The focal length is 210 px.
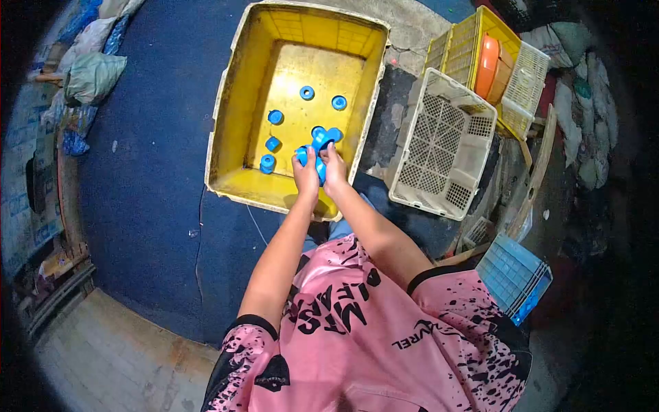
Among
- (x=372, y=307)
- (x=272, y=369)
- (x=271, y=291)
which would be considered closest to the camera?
(x=272, y=369)

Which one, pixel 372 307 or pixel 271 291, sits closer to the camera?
pixel 372 307

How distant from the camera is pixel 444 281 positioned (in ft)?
0.92

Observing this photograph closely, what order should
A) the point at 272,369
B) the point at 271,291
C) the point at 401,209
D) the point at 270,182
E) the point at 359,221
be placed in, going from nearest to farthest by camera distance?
the point at 272,369, the point at 271,291, the point at 359,221, the point at 270,182, the point at 401,209

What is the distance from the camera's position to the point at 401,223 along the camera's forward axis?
1454mm

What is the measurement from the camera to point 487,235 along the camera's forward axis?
1338 mm

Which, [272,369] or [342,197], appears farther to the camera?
[342,197]

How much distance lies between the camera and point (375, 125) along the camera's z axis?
0.75 meters

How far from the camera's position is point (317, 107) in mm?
761

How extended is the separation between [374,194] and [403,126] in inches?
26.29

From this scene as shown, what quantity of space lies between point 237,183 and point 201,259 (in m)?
1.23

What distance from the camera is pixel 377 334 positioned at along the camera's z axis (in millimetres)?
212

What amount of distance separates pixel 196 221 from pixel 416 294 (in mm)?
1522

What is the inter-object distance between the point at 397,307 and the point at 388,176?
62.4 centimetres

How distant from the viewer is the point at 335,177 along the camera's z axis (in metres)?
0.50

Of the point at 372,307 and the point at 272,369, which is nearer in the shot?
the point at 272,369

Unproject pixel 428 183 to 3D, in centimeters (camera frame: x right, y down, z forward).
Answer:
(45.0, -10.2, 81.4)

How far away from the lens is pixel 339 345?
0.21 meters

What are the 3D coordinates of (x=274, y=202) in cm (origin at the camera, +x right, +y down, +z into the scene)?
(-14.4, -1.4, 61.4)

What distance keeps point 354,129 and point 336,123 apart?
2.92 inches

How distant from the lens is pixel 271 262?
0.37m

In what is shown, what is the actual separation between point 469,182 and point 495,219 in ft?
4.49

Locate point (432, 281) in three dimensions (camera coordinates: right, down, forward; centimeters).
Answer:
(17.6, 12.0, 28.9)
